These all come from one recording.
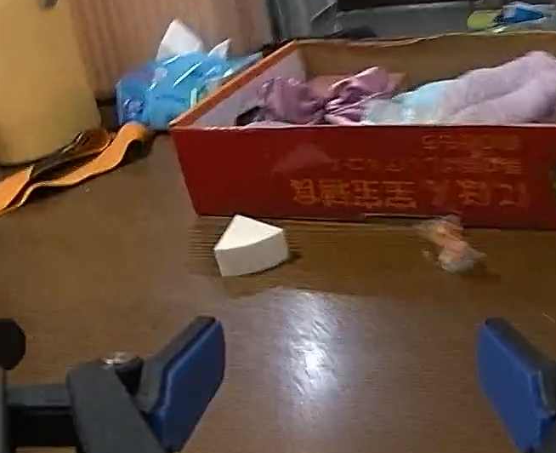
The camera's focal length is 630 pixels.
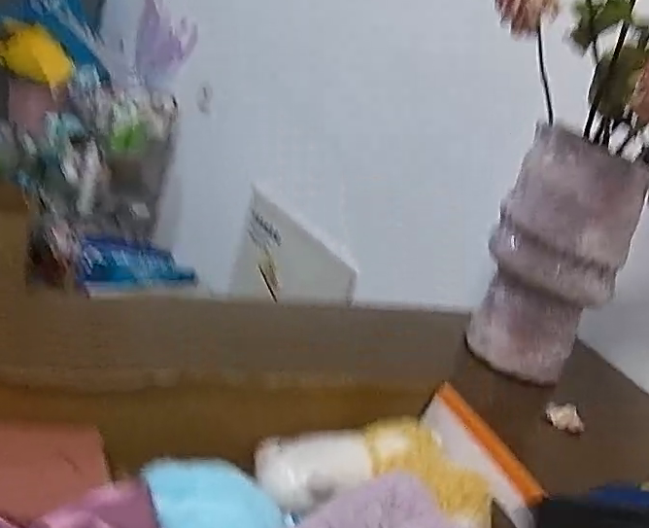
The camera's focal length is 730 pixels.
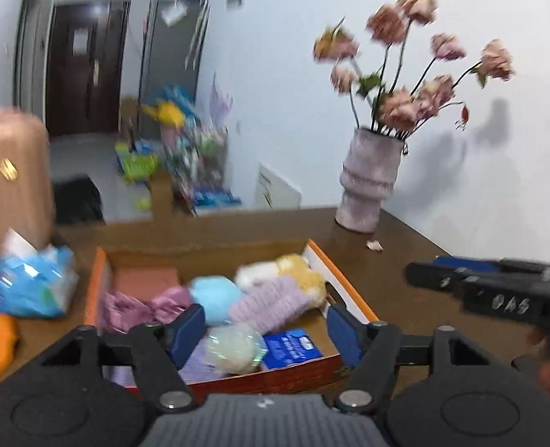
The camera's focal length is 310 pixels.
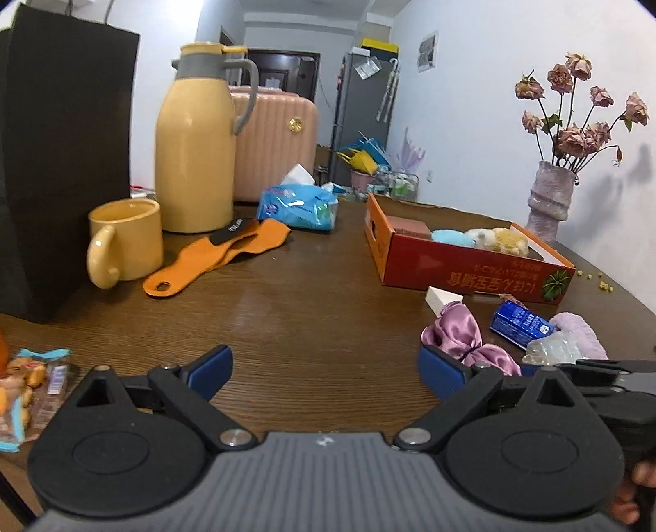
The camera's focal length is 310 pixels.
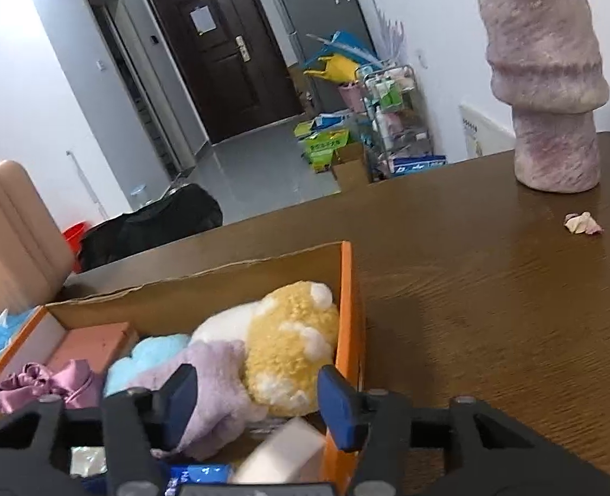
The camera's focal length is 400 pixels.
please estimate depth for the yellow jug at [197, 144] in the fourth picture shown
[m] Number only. 0.40
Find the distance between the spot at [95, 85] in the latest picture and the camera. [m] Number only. 2.53
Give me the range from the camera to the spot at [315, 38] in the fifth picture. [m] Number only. 2.51
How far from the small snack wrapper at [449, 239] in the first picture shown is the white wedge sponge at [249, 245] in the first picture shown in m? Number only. 0.12
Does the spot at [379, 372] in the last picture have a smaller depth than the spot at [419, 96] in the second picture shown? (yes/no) yes
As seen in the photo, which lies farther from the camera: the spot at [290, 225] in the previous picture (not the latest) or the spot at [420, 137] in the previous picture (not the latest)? spot at [420, 137] in the previous picture (not the latest)
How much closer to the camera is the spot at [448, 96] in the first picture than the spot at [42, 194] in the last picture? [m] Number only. 2.13
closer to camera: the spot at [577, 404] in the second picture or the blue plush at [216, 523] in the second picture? blue plush at [216, 523] in the second picture
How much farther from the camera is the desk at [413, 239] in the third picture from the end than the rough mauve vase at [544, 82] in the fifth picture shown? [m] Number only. 0.45
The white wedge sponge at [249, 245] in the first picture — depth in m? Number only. 0.38
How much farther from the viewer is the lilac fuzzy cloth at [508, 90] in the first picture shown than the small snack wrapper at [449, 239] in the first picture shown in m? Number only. 0.07
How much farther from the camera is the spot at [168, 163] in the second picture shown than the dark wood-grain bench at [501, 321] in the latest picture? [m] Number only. 1.78
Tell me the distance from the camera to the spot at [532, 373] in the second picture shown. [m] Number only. 0.69
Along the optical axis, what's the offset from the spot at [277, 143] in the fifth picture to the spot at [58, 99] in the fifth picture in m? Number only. -1.53
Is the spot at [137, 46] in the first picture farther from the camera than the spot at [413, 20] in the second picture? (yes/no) no
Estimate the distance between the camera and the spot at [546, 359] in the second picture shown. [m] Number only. 0.69
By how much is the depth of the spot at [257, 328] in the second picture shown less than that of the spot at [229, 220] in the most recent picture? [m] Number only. 1.98
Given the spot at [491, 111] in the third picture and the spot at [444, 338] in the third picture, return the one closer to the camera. spot at [444, 338] in the third picture
